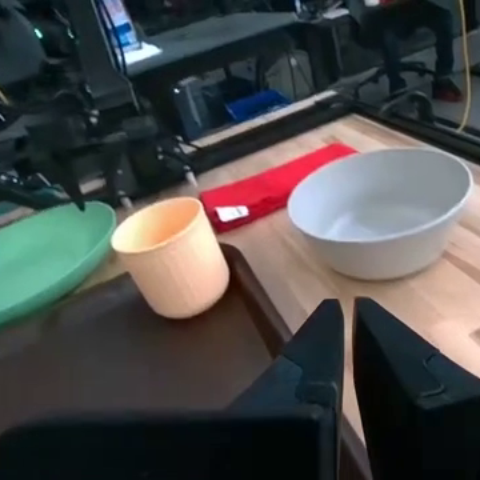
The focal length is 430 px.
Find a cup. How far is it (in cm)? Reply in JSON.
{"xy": [166, 246], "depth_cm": 35.5}
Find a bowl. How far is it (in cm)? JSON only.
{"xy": [376, 206], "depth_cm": 48.2}
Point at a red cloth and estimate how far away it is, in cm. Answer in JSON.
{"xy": [260, 192], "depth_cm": 58.1}
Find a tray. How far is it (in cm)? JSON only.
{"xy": [30, 372], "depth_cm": 40.4}
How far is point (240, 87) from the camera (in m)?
3.45
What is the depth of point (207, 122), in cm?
340.9
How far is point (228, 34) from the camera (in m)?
1.10
